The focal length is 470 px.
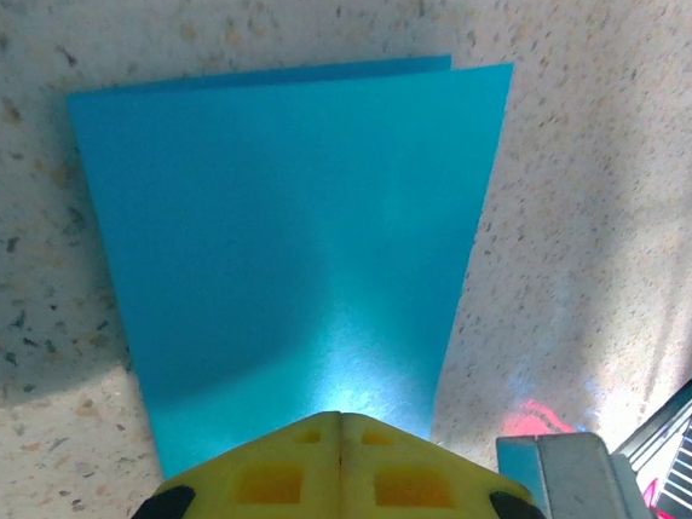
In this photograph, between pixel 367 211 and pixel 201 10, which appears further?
pixel 367 211

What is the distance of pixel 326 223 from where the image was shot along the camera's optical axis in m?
0.11

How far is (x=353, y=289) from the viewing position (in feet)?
0.42

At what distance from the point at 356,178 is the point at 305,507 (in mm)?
75

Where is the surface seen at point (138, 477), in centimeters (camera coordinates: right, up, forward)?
(-4.9, -5.1, 10.8)

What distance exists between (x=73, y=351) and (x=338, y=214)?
0.210 ft

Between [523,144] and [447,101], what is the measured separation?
0.176ft

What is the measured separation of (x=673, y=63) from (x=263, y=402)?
23.6cm

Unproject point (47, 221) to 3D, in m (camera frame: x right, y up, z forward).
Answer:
(-0.051, 0.006, 0.079)

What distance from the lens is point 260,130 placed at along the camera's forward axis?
95 mm

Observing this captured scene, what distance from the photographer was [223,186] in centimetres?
9.4

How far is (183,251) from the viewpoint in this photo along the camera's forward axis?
94mm

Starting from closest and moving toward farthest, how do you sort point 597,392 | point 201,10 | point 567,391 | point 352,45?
point 201,10 → point 352,45 → point 567,391 → point 597,392

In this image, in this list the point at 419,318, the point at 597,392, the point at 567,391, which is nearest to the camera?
the point at 419,318

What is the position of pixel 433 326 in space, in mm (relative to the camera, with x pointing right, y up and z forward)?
(29, -22, 157)

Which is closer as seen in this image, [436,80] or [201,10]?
[201,10]

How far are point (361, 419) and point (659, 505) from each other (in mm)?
775

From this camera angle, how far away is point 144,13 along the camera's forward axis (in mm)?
79

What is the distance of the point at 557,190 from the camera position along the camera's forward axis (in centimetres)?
19.0

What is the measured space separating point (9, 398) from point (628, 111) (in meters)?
0.24

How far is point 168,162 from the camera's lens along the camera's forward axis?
0.281ft

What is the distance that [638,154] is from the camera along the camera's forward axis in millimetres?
230
